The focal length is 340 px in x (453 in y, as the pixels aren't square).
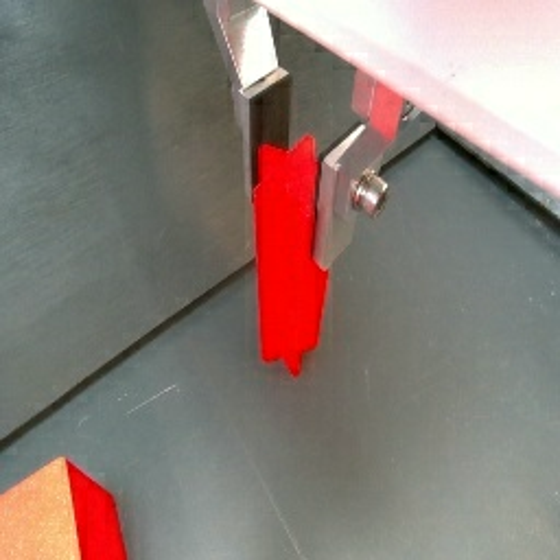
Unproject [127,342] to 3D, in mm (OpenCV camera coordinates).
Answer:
(-86, 26, 201)

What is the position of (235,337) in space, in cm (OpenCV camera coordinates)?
(-2.4, 2.6, 21.3)

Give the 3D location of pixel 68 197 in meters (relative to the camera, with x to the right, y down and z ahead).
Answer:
(-0.110, -0.034, 0.183)

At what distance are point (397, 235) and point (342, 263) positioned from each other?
4.7 cm

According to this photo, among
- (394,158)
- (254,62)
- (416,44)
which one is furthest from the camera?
(394,158)

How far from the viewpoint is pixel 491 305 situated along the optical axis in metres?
0.22

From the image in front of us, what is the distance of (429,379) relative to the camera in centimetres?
19.9

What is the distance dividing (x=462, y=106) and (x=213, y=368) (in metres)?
0.17

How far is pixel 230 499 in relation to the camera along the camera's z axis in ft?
0.56

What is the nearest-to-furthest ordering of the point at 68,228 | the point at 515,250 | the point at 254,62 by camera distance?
the point at 254,62 → the point at 68,228 → the point at 515,250

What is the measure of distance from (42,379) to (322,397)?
15.4 centimetres

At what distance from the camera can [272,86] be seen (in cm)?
13.7

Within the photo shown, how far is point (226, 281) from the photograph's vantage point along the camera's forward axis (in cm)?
22.7

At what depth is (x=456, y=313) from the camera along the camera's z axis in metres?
0.22

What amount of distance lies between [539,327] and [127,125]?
26.6 cm

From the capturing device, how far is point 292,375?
0.20 metres

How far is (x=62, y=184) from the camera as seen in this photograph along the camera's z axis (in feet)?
0.59

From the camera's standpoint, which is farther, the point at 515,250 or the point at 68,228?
the point at 515,250

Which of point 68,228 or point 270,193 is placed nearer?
point 270,193

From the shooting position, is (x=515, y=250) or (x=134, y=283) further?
(x=515, y=250)

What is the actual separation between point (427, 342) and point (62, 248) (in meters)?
0.21

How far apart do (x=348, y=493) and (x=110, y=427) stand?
13.1cm

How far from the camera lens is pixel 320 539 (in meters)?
0.16
